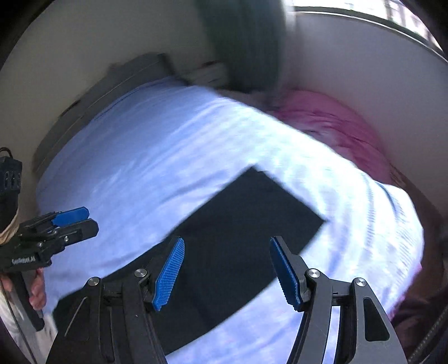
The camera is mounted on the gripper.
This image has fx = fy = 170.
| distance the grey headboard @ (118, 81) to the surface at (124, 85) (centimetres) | 8.6 |
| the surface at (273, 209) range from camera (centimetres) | 32.9 |
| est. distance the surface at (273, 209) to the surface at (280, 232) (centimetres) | 5.0 |
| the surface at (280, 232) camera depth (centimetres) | 29.9 |
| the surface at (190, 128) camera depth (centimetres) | 58.1 |
